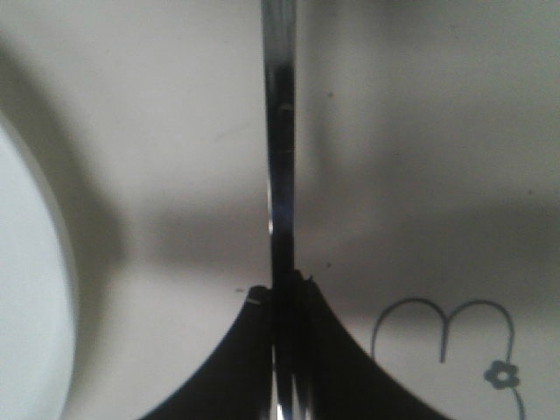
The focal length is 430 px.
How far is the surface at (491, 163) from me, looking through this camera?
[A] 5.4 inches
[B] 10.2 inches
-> [A]
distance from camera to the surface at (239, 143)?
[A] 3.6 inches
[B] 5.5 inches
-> [B]
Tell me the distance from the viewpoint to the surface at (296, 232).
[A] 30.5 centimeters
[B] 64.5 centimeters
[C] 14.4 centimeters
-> [C]
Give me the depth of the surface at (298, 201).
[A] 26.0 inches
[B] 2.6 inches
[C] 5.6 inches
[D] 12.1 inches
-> [C]
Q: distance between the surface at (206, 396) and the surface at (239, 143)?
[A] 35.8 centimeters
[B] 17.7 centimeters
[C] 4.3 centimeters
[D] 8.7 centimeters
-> [D]
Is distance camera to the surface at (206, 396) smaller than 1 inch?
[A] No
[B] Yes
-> [A]
